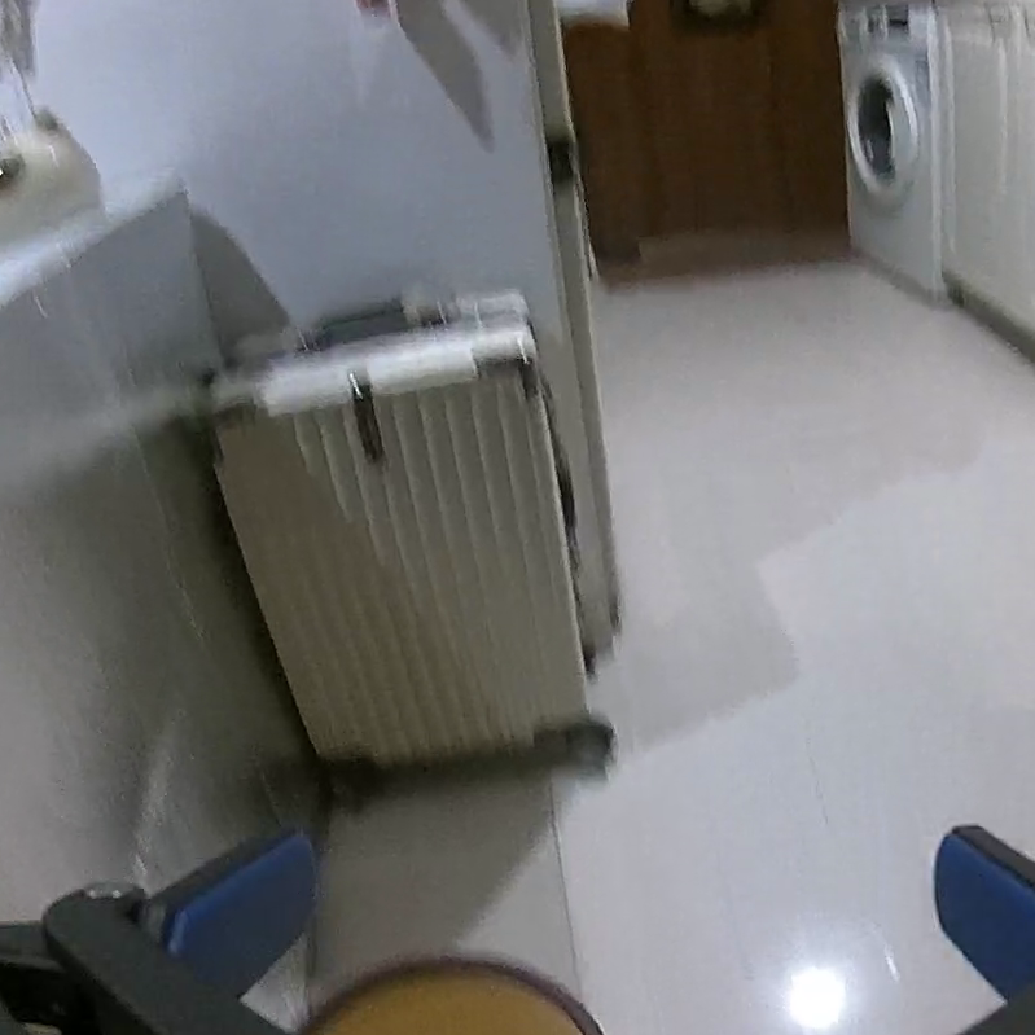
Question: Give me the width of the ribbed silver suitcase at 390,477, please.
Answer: 34.2cm, roughly.

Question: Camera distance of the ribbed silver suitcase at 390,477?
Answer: About 93.2cm.

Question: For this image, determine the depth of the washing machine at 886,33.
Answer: Maybe 227.5cm.

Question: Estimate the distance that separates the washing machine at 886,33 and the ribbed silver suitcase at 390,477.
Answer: 218.4cm or so.

